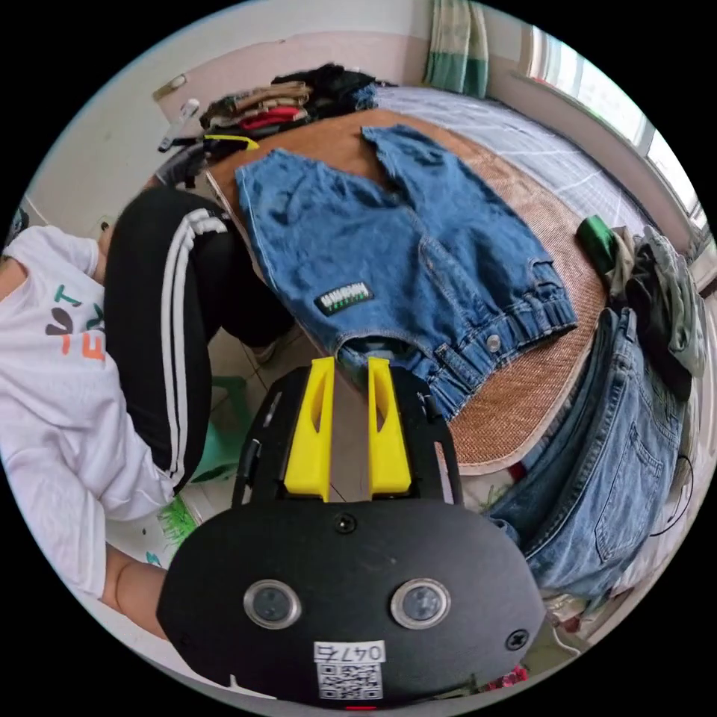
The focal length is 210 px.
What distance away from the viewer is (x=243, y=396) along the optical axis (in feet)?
2.87

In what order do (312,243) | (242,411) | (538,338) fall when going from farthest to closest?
(242,411) → (312,243) → (538,338)

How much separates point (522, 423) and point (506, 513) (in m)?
0.12

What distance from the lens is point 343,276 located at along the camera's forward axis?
0.27m

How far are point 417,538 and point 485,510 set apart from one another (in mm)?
275

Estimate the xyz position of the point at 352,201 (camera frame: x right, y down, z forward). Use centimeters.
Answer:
(-1.5, -28.3, 30.2)

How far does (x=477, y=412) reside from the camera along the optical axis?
0.760ft

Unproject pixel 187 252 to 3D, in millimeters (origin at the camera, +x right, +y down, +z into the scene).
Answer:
(-301, -193, 258)

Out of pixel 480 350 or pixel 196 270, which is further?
pixel 196 270

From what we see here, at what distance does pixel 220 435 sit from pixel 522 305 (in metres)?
0.84

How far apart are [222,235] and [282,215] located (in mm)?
152

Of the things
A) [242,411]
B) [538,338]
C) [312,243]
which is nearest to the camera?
[538,338]

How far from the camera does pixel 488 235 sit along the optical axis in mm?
249

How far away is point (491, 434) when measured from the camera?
221mm

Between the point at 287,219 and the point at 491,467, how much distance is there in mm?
483

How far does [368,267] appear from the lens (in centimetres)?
27.0

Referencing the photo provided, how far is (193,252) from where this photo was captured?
0.924 ft

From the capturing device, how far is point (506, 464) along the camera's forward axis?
19.5cm

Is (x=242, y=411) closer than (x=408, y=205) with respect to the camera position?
No

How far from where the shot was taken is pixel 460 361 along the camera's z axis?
21.9cm

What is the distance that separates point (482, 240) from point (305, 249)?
0.27 m

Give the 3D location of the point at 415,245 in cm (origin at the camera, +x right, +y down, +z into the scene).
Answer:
(7.7, -16.7, 26.2)

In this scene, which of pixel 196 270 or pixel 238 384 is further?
pixel 238 384
